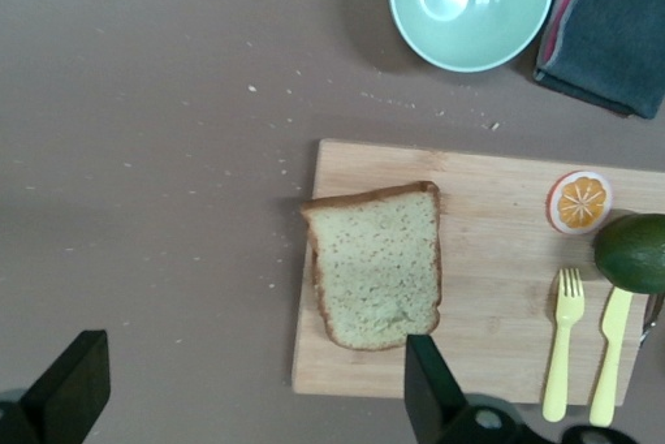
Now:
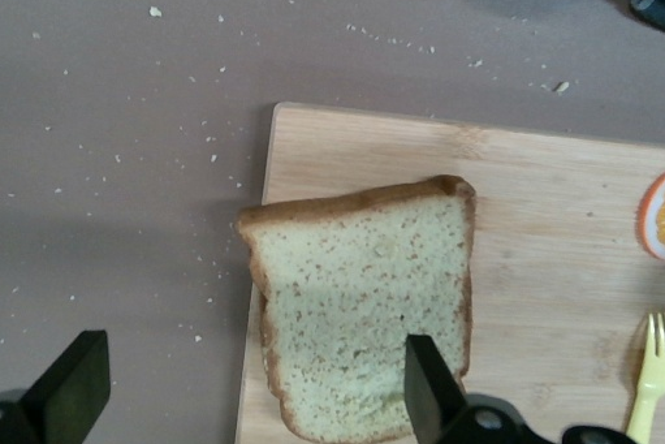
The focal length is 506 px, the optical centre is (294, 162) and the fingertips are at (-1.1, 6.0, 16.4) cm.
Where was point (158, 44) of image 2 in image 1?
[253, 107]
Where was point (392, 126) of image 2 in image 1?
[390, 152]
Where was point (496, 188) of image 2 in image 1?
[454, 188]
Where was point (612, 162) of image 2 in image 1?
[527, 171]
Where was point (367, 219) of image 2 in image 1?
[376, 206]
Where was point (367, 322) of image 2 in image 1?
[377, 269]
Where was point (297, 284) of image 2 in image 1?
[335, 245]
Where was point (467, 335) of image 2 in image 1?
[439, 279]
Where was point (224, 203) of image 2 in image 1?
[289, 199]
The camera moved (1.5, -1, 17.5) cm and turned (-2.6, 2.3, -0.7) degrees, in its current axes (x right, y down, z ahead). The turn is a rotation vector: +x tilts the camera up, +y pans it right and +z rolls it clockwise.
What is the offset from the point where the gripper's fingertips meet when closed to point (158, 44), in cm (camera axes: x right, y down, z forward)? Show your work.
In image 1: (253, 107)
Lens distortion: small
With the camera's turn undone = (253, 107) rotated by (2.6, -2.3, 0.7) degrees = (233, 83)
Parallax in x = 233 - 158 = 75 px
Pixels from centre = 233 - 294 = -61 px
Depth = (focal length × move right - pixels from centre × move ahead) / parallax = (506 × 1.5 - (-61) × 17.5) / 75 = (759 - (-1067.5)) / 75 = 1826.5 / 75 = 24.4 cm
Right of the camera = (x - centre x) × depth / focal length = (158 - 294) × 24.4 / 506 = -6.6 cm
Down from the camera = (y - centre y) × depth / focal length = (44 - 162) × 24.4 / 506 = -5.7 cm
Offset = (right, down, depth) - fingertips = (-6.6, -5.7, 24.4) - (-1.1, 6.0, 16.4) = (-5.5, -11.7, 8.0) cm
Between the fingers? no
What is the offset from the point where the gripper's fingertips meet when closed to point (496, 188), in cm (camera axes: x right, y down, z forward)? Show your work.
In image 1: (454, 188)
Lens distortion: small
With the camera's turn undone = (454, 188) rotated by (2.6, -2.3, 0.7) degrees = (432, 167)
Parallax in x = 432 - 496 = -64 px
Pixels from centre = 432 - 294 = 138 px
Depth = (focal length × move right - pixels from centre × move ahead) / parallax = (506 × 1.5 - 138 × 17.5) / (-64) = (759 - 2415) / (-64) = -1656 / (-64) = 25.9 cm
Right of the camera = (x - centre x) × depth / focal length = (496 - 294) × 25.9 / 506 = 10.3 cm
Down from the camera = (y - centre y) × depth / focal length = (188 - 162) × 25.9 / 506 = 1.3 cm
Offset = (right, down, depth) - fingertips = (10.3, 1.3, 25.9) - (-1.1, 6.0, 16.4) = (11.4, -4.7, 9.5) cm
Between the fingers? no
